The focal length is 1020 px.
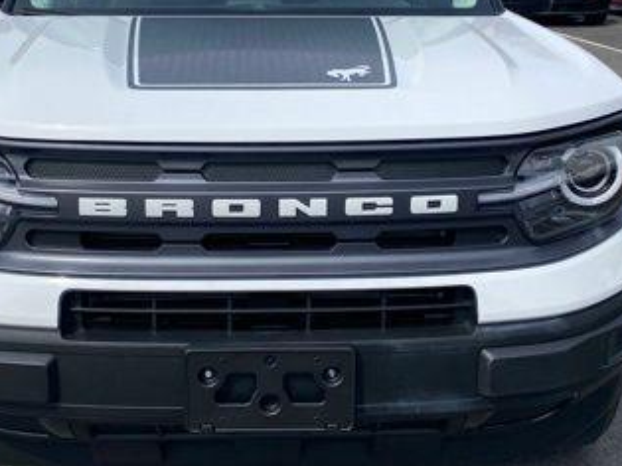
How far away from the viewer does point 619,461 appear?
3.21 metres

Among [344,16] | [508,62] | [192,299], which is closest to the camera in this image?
[192,299]

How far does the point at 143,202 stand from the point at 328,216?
1.37 feet

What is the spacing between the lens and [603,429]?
293 cm

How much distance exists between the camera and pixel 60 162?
2.32 meters

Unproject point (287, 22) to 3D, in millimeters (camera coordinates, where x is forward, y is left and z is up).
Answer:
(3186, 75, 661)

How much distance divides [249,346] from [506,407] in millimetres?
636

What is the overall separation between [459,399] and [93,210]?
37.1 inches

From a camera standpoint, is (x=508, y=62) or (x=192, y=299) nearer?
(x=192, y=299)

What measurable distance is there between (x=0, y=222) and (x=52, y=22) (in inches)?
44.1

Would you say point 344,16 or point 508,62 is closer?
point 508,62

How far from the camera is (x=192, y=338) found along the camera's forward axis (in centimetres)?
232

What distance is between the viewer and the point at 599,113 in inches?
100

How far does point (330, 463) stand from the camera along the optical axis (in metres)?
2.56

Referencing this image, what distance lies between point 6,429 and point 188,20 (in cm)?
140

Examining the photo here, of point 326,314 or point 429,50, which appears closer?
point 326,314

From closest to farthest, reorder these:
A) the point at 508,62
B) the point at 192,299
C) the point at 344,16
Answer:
1. the point at 192,299
2. the point at 508,62
3. the point at 344,16

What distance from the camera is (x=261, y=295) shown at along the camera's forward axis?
7.57 feet

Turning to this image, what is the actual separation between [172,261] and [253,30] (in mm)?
1044

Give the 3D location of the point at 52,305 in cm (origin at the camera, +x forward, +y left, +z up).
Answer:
(230, 58, -16)

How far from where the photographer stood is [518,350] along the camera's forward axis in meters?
2.40

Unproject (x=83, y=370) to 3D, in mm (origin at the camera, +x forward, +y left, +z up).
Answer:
(2312, 512, -308)

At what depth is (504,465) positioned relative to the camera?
10.3 feet
